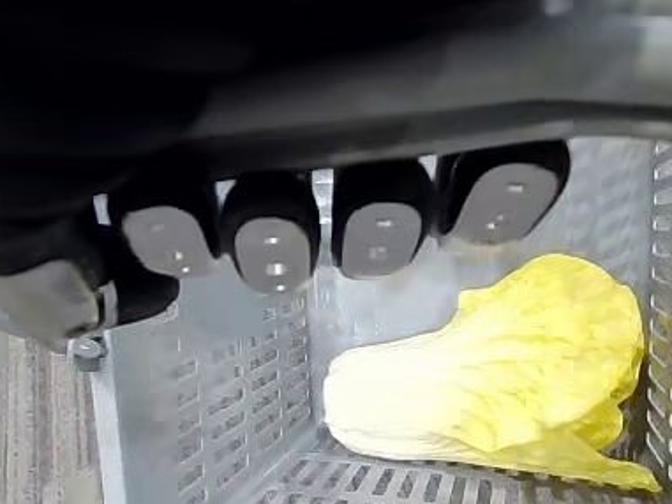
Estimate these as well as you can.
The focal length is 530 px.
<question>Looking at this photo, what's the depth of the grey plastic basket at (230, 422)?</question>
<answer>29.2 centimeters</answer>
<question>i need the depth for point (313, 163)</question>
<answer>7.9 centimeters</answer>
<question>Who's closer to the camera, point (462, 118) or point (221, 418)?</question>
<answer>Point (462, 118)</answer>
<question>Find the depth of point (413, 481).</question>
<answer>30.5 centimeters</answer>
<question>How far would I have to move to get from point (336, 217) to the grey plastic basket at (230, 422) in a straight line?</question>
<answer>23.7 centimeters</answer>
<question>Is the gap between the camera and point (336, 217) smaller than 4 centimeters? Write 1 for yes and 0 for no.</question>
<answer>0</answer>
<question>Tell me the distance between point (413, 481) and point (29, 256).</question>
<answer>28.1 centimeters</answer>
